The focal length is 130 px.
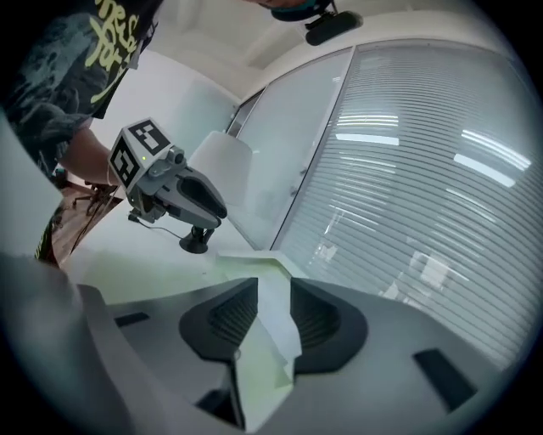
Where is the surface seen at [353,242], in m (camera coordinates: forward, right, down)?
(0.292, 0.205, 0.064)

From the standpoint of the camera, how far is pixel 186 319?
0.043 meters

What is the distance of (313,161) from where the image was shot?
42.9cm

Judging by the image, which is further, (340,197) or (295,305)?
(340,197)

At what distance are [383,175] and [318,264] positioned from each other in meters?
0.300

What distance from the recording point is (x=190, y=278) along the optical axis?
8.85 inches

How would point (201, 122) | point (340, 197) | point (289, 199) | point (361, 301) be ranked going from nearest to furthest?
point (361, 301)
point (340, 197)
point (289, 199)
point (201, 122)

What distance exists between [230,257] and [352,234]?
0.320 meters

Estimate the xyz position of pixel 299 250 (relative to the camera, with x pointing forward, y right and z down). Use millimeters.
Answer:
(403, 88, 106)

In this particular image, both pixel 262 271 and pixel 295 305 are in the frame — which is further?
pixel 262 271

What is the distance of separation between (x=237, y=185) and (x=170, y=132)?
1691 millimetres

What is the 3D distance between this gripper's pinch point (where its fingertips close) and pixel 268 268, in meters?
0.271

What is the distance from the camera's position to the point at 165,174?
14.2 centimetres

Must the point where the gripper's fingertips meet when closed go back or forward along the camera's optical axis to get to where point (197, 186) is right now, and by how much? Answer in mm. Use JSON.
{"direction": "forward", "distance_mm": 90}

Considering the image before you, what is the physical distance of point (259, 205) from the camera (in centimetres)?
59.5

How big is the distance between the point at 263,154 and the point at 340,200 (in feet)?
1.709

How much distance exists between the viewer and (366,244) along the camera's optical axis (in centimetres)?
26.7

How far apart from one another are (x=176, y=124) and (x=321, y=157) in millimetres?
1730

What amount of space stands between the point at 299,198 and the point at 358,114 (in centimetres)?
37.0

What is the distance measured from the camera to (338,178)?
0.358m

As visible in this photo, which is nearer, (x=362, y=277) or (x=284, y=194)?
(x=362, y=277)

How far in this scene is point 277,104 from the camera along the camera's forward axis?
2.446 ft

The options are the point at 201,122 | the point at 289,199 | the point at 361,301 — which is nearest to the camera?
the point at 361,301

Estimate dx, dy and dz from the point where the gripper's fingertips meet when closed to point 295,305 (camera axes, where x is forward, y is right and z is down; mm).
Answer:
(-18, 25, 16)

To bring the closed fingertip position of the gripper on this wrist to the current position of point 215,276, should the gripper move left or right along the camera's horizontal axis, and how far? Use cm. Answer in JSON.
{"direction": "left", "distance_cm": 12.1}

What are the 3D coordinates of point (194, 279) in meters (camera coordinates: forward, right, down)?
(0.226, -0.161, 0.129)

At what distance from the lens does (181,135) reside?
1.202 metres
